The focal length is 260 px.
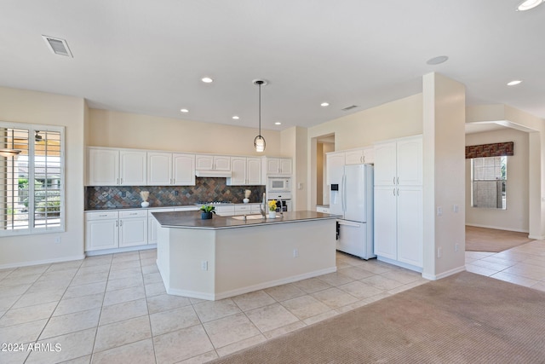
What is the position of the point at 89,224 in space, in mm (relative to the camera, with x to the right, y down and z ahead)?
(-3525, 822, 4980)

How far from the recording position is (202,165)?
20.7ft

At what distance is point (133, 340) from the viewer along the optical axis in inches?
94.0

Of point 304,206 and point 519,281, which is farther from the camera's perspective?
point 304,206

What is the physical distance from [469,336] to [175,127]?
20.9 feet

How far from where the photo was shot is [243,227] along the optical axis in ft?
11.1

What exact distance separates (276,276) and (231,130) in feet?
14.6

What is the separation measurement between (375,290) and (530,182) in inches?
243

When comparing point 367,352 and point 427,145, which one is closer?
point 367,352

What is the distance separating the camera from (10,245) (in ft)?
14.3

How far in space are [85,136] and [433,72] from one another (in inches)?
242

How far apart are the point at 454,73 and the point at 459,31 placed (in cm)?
126

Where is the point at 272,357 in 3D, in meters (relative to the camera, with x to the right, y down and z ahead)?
(0.00, 1.47, 2.17)

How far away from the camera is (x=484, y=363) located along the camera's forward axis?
2.10 meters

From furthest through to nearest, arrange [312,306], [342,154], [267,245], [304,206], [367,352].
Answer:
[304,206]
[342,154]
[267,245]
[312,306]
[367,352]

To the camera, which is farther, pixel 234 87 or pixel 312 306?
pixel 234 87

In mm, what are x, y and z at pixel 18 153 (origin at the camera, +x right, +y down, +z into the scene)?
(-4209, -479, 4273)

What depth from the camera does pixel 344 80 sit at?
3.99 metres

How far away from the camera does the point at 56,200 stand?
15.2ft

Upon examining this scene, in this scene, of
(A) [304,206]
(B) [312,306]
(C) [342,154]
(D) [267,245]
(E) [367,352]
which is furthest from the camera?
(A) [304,206]

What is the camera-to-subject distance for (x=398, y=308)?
118 inches

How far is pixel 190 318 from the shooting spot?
109 inches

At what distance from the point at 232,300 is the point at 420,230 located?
9.95 feet
